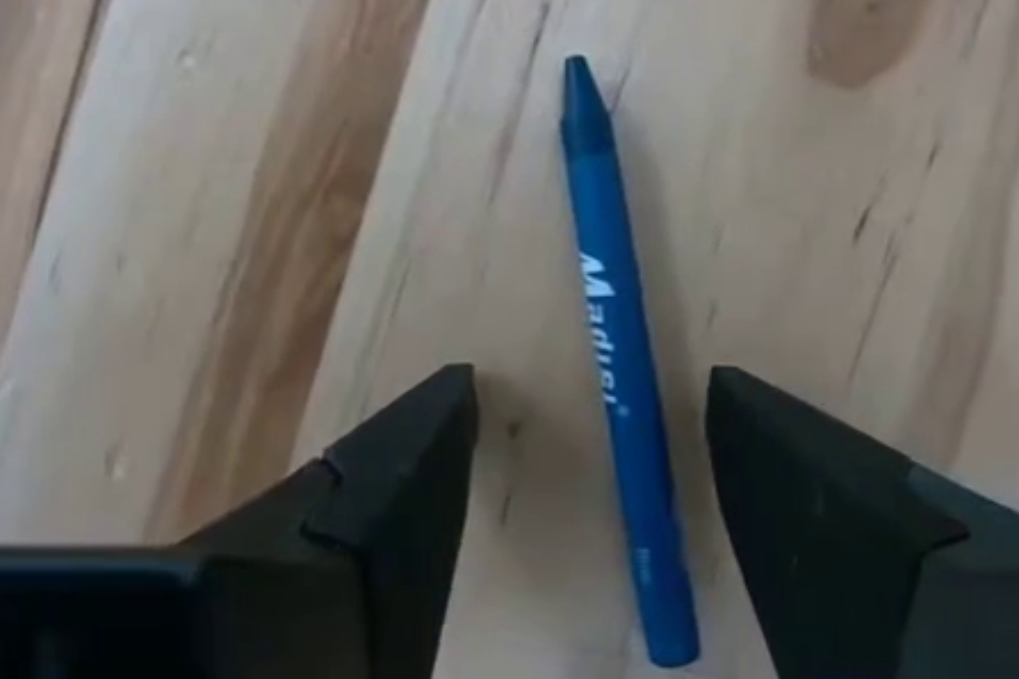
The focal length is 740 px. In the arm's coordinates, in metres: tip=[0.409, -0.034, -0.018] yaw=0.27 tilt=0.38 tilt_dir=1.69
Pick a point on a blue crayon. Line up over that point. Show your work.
Blue crayon: pixel (623, 372)
Going straight down, the gripper lands at: (601, 404)
Gap right in the picture ≈ 0.002 m
Gap up in the picture ≈ 0.006 m
Picture right, in the arm's axes = (cos(yaw), sin(yaw)) = (cos(0.27), sin(0.27)) = (0.964, 0.267)
Picture up, in the arm's axes = (-sin(yaw), cos(yaw)) = (-0.267, 0.964)
Move = gap right × picture right + gap up × picture up = 0.002 × (0.964, 0.267) + 0.006 × (-0.267, 0.964) = (0.000, 0.006) m
Target = tip + move = (0.409, -0.034) + (0.000, 0.006) = (0.409, -0.028) m
Distance to move = √(0.000² + 0.006²) = 0.006 m
Lined up to begin with (within 0.02 m)? 0.006 < 0.02, so yes
